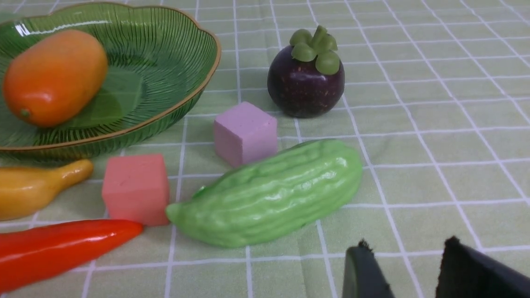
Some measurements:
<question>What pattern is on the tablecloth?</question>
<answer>It has a grid of pale lines forming squares.</answer>
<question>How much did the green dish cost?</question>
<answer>Can't tell from the photo.</answer>
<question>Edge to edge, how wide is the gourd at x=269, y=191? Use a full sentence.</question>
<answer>The true width of the gourd at x=269, y=191 is 1.9 inches.</answer>
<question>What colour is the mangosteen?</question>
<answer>Dark purple with a green top.</answer>
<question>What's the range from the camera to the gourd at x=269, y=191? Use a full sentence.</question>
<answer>The gourd at x=269, y=191 is at a depth of 9.7 inches.</answer>
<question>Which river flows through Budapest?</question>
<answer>The Danube flows through Budapest.</answer>
